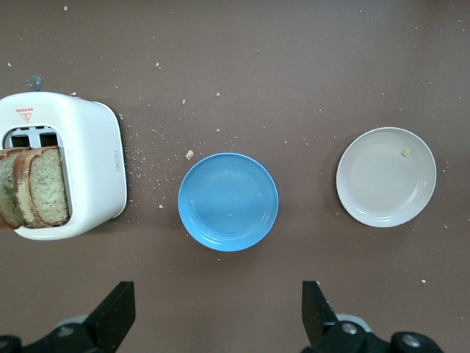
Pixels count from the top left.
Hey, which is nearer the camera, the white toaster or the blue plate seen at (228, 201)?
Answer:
white toaster
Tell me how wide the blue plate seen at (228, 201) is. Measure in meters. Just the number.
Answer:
0.199
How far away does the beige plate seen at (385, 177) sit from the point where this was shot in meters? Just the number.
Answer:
0.571
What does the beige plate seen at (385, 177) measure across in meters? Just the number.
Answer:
0.200
